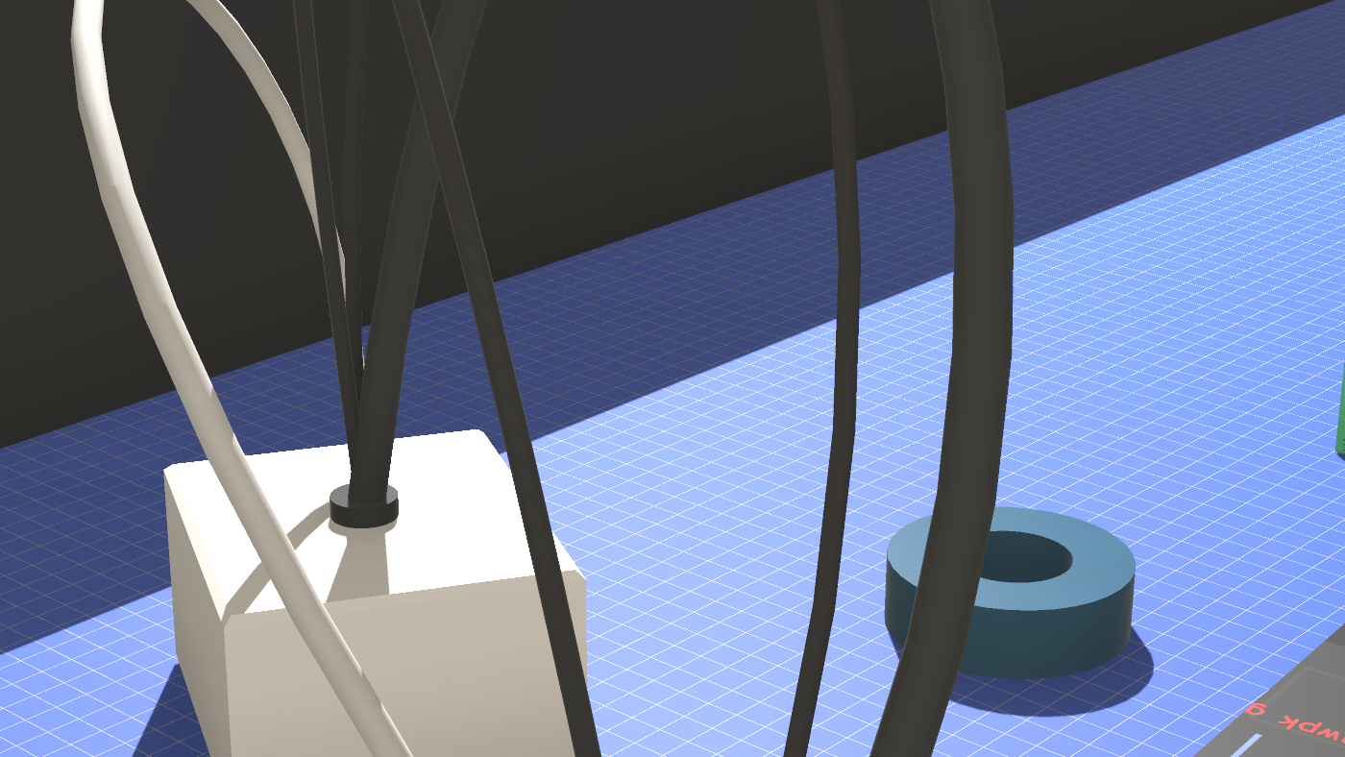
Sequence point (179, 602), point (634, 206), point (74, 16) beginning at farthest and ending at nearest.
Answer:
point (634, 206) > point (179, 602) > point (74, 16)

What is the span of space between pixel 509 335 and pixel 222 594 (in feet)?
1.059

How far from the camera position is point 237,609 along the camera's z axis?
0.563 m

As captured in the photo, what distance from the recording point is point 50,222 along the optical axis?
812mm

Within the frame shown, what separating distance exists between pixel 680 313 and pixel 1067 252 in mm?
161

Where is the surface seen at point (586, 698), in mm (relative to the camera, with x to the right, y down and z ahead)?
(-12, 44, 360)

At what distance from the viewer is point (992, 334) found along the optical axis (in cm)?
37.9

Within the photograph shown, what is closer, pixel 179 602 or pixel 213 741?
pixel 213 741

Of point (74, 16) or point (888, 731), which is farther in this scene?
point (74, 16)

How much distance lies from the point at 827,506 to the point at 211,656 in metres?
0.230

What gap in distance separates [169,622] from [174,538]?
2.09 inches

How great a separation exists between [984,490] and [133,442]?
0.463 meters

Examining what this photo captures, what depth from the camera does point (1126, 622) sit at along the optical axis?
0.666 meters

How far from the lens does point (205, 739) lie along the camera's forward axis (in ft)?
2.021

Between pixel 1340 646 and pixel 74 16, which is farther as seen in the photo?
pixel 1340 646

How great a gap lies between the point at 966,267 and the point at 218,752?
0.908ft

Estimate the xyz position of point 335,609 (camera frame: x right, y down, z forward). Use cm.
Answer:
(-7.3, 5.0, 56.7)

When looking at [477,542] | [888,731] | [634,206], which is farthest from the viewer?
[634,206]

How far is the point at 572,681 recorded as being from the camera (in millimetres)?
359

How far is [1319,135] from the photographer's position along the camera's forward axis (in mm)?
1127

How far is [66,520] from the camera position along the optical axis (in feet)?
2.426

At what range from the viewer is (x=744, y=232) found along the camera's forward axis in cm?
99.3

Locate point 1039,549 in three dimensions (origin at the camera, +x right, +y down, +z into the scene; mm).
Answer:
(97, 45, 689)
